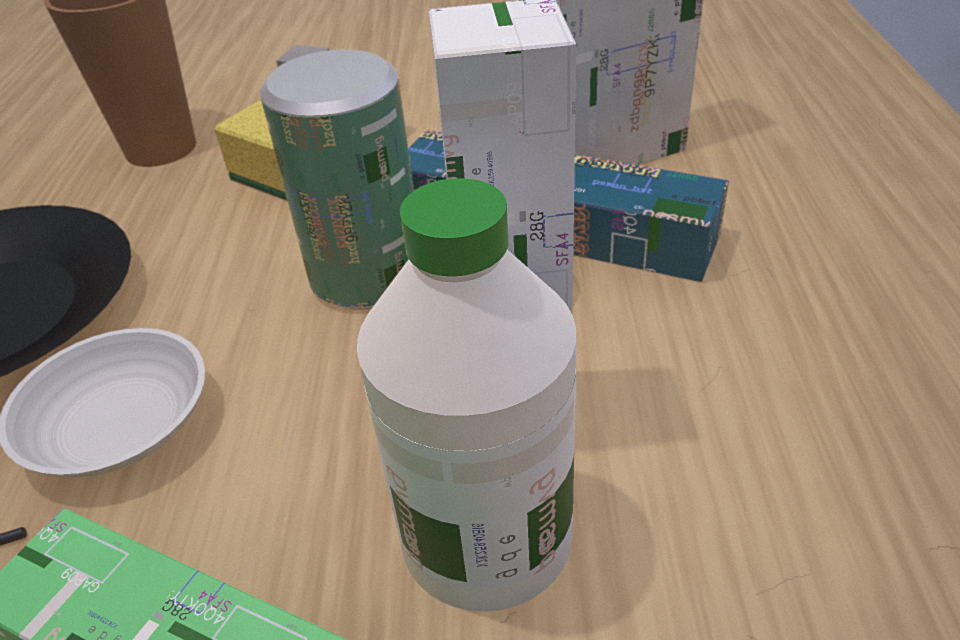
The can seen at <342, 169> appears at a camera distance of thirty-eight centimetres.
The camera is separated from the bottle seen at <473, 403> by twenty-three centimetres.
From the lens, the bowl seen at <102, 403> is about thirty-nine centimetres away.
Of point <433, 392> and point <534, 268>, the shallower in depth is point <433, 392>.
Point <167, 605> is at a depth of twenty-eight centimetres.
In this image, the depth of point <561, 531> is roughly thirty centimetres.
The camera is separated from point <458, 261> by twenty-two centimetres.
